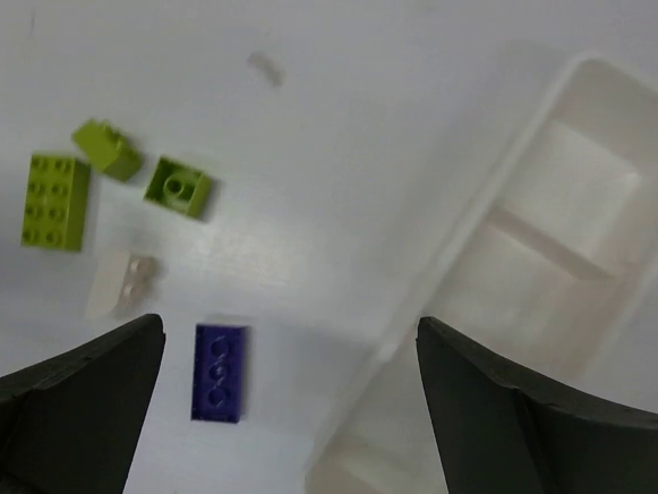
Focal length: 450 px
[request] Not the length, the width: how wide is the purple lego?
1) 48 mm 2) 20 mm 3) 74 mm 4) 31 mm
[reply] 4
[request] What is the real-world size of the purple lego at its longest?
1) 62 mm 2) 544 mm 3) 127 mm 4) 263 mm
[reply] 1
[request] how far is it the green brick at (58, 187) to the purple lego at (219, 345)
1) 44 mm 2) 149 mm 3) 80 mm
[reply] 2
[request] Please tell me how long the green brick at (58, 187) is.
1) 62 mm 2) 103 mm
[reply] 1
